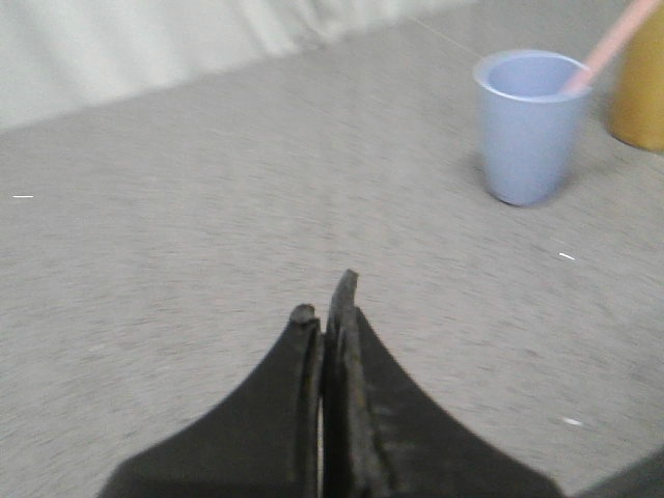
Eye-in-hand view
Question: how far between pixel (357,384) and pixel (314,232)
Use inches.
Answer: 14.3 inches

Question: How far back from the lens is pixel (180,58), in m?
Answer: 0.693 meters

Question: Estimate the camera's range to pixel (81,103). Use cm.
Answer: 67.8 centimeters

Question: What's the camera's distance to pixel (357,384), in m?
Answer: 0.081 meters

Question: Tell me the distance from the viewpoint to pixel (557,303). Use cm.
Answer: 35.5 centimeters

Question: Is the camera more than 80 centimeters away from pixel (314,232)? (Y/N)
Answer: N

